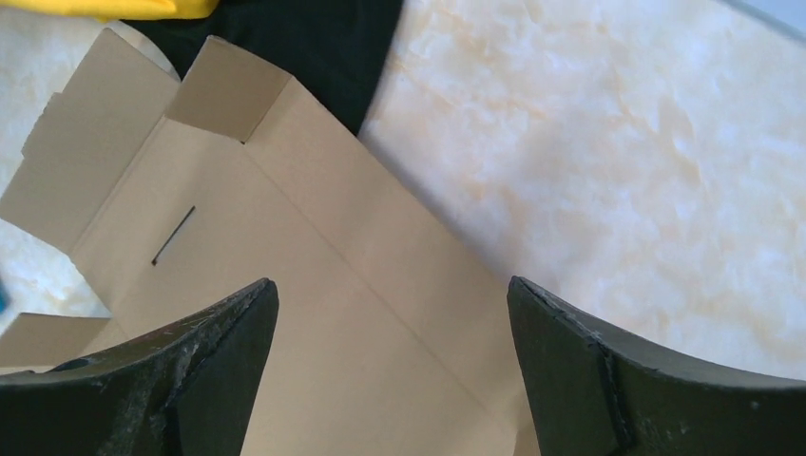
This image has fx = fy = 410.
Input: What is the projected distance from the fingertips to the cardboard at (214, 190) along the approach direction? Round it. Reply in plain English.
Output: About 13 centimetres along the axis.
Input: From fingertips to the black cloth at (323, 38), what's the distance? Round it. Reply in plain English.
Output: The black cloth is 19 centimetres away.
